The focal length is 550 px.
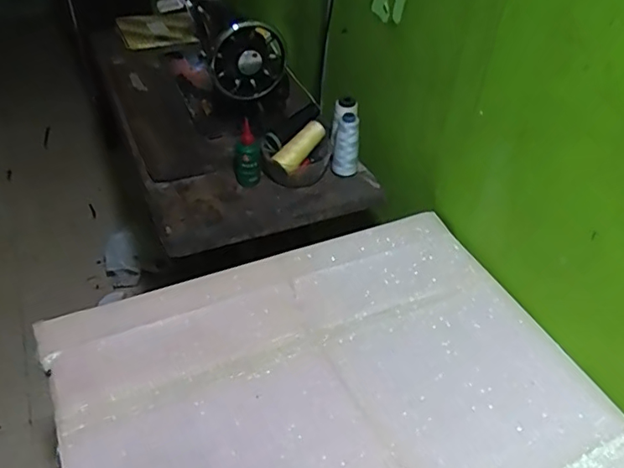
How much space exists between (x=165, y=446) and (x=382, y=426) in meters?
0.245

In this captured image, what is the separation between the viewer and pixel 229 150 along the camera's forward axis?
99.0 centimetres

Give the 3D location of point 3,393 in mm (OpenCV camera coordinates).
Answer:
(-835, 433, 1493)

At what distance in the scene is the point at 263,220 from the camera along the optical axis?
3.038 ft

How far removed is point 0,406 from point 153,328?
1039 millimetres

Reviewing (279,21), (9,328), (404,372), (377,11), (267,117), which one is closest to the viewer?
(404,372)

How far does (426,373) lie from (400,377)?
0.034 m

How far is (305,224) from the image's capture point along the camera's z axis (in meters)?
0.941

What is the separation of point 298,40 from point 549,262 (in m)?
0.842

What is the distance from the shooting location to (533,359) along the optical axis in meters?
0.720

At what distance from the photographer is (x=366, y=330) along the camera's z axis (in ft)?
2.446

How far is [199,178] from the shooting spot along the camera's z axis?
0.975 meters

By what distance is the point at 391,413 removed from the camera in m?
0.652

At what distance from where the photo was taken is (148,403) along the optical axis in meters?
0.648

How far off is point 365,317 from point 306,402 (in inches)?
6.13

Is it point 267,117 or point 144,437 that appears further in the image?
point 267,117

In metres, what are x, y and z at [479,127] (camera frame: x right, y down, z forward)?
(0.240, -0.152, 0.791)

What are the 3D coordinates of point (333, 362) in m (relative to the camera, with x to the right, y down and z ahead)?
(0.027, 0.165, 0.705)

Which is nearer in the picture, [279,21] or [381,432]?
[381,432]

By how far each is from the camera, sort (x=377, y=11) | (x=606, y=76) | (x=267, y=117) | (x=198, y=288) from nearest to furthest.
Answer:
(x=606, y=76), (x=198, y=288), (x=377, y=11), (x=267, y=117)

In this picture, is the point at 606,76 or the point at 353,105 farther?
the point at 353,105

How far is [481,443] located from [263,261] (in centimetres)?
38.8

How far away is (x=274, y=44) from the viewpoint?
98.6cm
